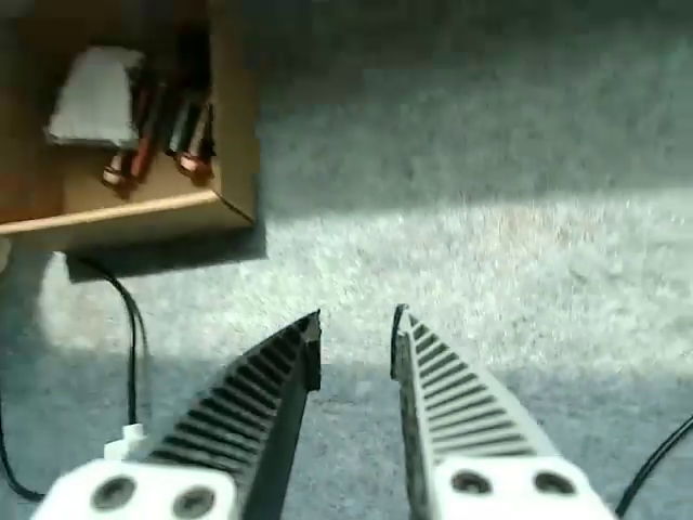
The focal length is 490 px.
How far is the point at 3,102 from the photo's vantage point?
30.9 centimetres

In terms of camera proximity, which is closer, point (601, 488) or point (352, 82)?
point (601, 488)

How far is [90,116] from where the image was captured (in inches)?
12.10

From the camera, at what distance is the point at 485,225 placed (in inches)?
10.46

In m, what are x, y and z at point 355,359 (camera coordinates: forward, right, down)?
(0.273, 0.005, 0.055)

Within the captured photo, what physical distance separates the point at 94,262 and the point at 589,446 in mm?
312

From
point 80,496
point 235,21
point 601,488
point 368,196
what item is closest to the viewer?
point 80,496

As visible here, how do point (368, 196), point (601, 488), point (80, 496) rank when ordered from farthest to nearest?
point (368, 196) → point (601, 488) → point (80, 496)

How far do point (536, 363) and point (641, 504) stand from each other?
0.077 meters

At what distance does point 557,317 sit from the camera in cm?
25.0

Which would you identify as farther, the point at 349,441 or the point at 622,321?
the point at 349,441

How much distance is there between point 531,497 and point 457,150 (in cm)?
23.0

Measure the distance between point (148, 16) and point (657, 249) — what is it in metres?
0.329

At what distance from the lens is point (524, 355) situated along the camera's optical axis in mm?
251

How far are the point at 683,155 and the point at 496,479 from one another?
242 millimetres

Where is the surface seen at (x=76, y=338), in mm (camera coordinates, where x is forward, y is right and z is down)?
(322, -177, 51)

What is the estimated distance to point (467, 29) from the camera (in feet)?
0.928

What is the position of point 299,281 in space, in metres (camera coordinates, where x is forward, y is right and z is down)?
(0.289, -0.028, 0.012)

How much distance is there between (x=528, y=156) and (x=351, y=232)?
10.5cm

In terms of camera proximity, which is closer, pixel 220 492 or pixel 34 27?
pixel 220 492

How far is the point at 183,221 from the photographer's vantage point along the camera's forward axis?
28.6 centimetres

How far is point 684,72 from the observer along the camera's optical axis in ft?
0.820

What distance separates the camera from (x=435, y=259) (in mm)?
270
